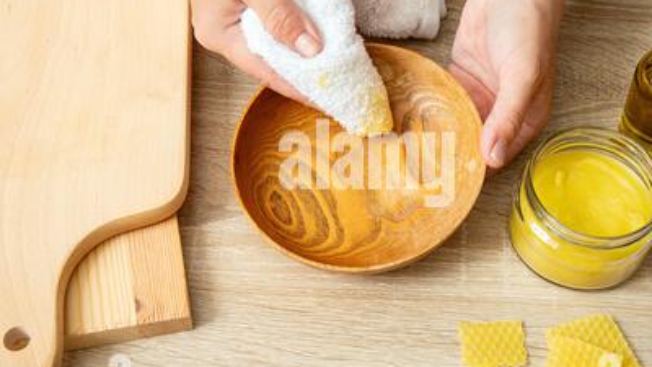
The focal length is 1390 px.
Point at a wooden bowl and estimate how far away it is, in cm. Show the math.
Position in the image: (356, 201)
Edges: (242, 204), (476, 142)
Apparent span = √((476 - 242)² + (204 - 142)²) = 242 px
Physical span ≈ 14.1 cm
Depth = focal length × physical span / apparent span = 1390 × 14.1 / 242 = 81.0 cm
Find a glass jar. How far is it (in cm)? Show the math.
Position in the image: (574, 243)
Edges: (553, 281), (625, 136)
Apparent span = √((625 - 553)² + (281 - 136)²) = 162 px
Physical span ≈ 9.1 cm
Depth = focal length × physical span / apparent span = 1390 × 9.1 / 162 = 78.1 cm
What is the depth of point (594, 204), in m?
0.79
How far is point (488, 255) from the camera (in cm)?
81.1
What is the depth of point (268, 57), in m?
0.80
